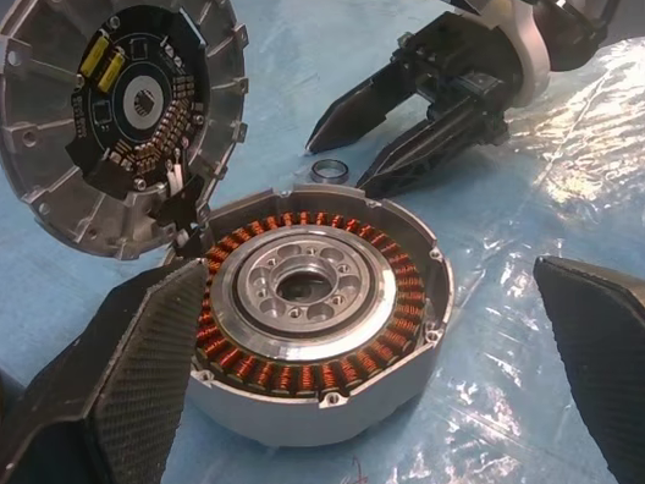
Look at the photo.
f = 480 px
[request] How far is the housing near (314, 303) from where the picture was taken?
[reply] 5.8 in
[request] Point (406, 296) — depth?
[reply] 6.0 in
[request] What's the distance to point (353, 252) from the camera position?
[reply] 6.5 in
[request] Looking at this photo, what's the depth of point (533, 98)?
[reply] 9.3 in
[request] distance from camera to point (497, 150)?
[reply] 10.7 in
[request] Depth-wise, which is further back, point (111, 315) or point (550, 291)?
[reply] Point (550, 291)
